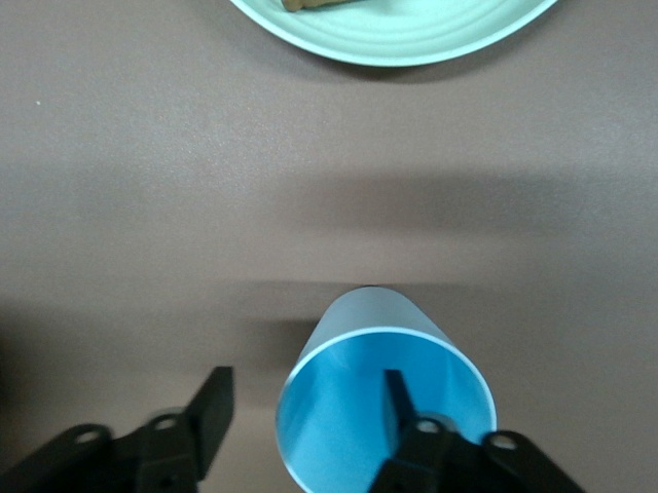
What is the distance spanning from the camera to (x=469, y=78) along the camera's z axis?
19.1 centimetres

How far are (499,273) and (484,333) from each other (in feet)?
0.111

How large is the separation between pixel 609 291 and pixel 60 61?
0.305 m

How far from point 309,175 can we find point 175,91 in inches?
3.10

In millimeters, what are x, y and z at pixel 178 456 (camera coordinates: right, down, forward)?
(-36, 48, 93)

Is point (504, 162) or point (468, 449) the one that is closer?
point (468, 449)

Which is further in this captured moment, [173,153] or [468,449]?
[173,153]

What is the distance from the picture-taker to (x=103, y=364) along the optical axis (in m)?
0.229

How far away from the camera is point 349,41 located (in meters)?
0.179

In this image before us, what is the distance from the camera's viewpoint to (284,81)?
19.4 centimetres

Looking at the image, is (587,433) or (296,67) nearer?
(296,67)

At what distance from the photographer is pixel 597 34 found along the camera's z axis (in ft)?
0.606

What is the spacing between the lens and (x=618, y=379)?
21.8 centimetres

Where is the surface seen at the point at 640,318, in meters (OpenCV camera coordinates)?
(0.164, 0.036, 0.211)

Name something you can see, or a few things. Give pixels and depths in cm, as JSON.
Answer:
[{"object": "cup", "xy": [350, 432], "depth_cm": 18.1}]

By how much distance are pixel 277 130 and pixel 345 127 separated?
3.4cm

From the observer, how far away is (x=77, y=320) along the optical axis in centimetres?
22.5

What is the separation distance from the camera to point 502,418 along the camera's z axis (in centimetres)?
22.6
